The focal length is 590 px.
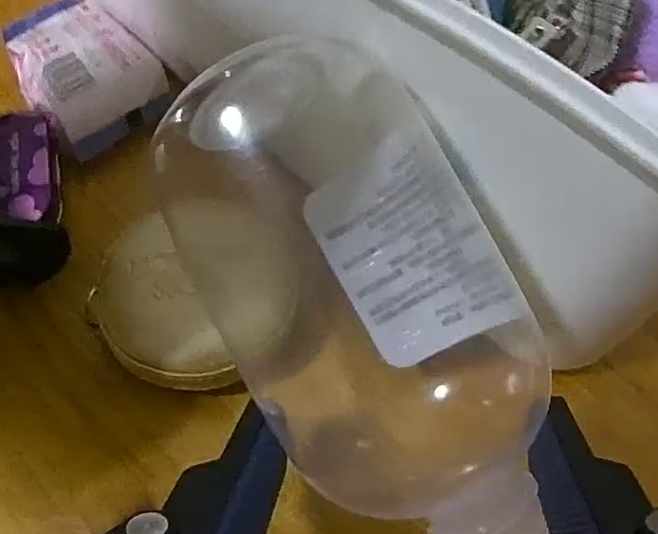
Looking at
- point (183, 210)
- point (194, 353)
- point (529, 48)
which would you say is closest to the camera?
point (529, 48)

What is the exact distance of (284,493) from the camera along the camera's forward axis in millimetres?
133

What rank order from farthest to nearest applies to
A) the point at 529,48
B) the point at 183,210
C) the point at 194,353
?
the point at 194,353 → the point at 183,210 → the point at 529,48

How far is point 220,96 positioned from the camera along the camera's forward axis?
0.341 feet

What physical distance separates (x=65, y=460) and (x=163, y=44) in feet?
0.470

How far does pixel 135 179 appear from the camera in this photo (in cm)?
18.6

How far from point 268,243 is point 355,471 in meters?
0.045

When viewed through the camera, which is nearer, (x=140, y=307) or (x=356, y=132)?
(x=356, y=132)

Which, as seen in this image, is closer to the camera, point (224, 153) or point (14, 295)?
point (224, 153)

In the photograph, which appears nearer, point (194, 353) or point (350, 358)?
point (350, 358)

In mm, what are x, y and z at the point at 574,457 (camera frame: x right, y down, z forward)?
(40, 33, 89)

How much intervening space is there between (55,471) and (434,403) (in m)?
0.098

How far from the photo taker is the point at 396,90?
10.9 cm

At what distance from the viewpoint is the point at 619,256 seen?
10.0cm

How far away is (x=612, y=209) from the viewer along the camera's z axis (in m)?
0.093

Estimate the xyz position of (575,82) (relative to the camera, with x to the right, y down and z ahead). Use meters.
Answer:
(0.040, -0.030, 0.087)

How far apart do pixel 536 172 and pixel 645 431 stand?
9.2 centimetres

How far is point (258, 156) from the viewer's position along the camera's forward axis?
0.102 meters

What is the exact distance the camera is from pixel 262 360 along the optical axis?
0.107 m

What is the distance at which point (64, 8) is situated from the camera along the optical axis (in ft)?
0.721

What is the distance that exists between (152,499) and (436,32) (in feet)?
0.393

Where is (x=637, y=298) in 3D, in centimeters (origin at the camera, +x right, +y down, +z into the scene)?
(6.3, 0.7, 10.9)
